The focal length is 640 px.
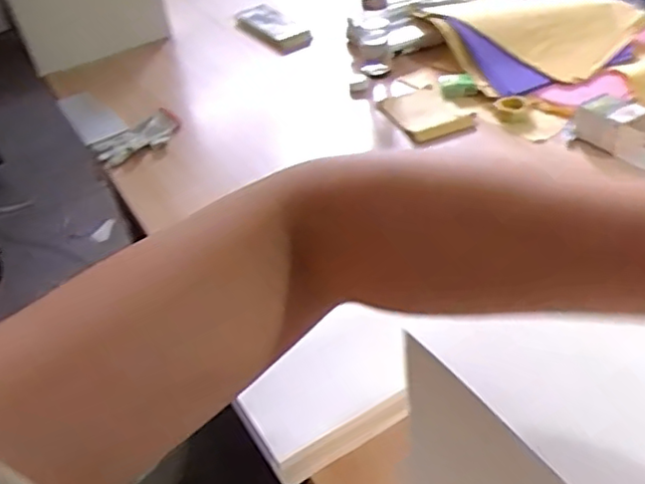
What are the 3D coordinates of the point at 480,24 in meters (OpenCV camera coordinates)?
(0.350, -0.482, 1.411)

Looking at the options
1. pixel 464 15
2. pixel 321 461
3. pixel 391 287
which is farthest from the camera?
pixel 464 15

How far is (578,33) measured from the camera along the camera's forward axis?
1.41m

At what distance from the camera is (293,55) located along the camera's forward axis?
1647 millimetres

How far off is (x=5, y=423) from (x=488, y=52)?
1.33 meters

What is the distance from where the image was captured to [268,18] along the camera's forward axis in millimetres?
1741

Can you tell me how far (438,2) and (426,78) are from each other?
0.973 ft

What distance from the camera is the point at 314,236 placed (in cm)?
26.6

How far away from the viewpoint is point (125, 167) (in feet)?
4.24

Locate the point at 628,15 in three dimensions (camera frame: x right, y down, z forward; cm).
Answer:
(68.4, -50.6, 142.3)

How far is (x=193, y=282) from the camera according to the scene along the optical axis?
0.887ft

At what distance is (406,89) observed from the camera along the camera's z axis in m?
1.40

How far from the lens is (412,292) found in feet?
0.89

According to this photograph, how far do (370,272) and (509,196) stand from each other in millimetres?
65

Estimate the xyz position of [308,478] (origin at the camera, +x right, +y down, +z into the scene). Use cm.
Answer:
(-1.6, 26.4, 71.1)

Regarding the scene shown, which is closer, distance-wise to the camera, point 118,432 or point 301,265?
point 118,432

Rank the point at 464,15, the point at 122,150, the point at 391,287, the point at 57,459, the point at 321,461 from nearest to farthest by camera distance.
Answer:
the point at 57,459, the point at 391,287, the point at 321,461, the point at 122,150, the point at 464,15

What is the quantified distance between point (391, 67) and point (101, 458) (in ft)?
4.48

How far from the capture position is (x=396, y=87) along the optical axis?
139.6 cm

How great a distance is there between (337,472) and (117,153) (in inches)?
33.82

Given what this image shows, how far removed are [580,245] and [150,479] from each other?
109.9 cm

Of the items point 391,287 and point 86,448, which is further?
point 391,287

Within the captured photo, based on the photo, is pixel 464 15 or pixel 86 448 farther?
pixel 464 15
